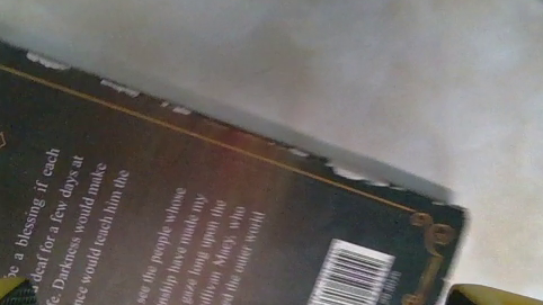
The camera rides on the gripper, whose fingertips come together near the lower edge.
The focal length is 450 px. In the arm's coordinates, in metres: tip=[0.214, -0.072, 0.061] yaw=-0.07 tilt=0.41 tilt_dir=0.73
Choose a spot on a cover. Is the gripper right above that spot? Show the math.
Cover: at (175, 251)
Going straight down, the gripper lands at: (200, 235)
Offset right in the image ≈ -0.008 m
Offset up in the image ≈ -0.005 m
Image right, in the arm's axes = (cos(yaw), sin(yaw)) = (cos(-0.07), sin(-0.07)) = (0.998, -0.070)
Image up, in the arm's axes = (-sin(yaw), cos(yaw)) = (0.070, 0.998)
Move = offset right × image right + offset up × image up = -0.008 × (0.998, -0.070) + (-0.005) × (0.070, 0.998) = (-0.008, -0.004) m
New position = tip + move = (0.214, -0.072) + (-0.008, -0.004) = (0.206, -0.076) m
Distance to move = √((-0.008)² + (-0.004)²) = 0.009 m
Lined up (within 0.02 m)? 0.009 < 0.02, so yes
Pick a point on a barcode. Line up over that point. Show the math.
Barcode: at (346, 287)
Going straight down, the gripper lands at: (200, 235)
Offset right in the image ≈ 0.049 m
Offset up in the image ≈ -0.023 m
Image right, in the arm's axes = (cos(yaw), sin(yaw)) = (cos(-0.07), sin(-0.07)) = (0.998, -0.070)
Image up, in the arm's axes = (-sin(yaw), cos(yaw)) = (0.070, 0.998)
Move = offset right × image right + offset up × image up = 0.049 × (0.998, -0.070) + (-0.023) × (0.070, 0.998) = (0.047, -0.026) m
New position = tip + move = (0.214, -0.072) + (0.047, -0.026) = (0.261, -0.098) m
Distance to move = √(0.047² + (-0.026)²) = 0.054 m
Lined up already (within 0.02 m)? 0.054 ≥ 0.02, so no
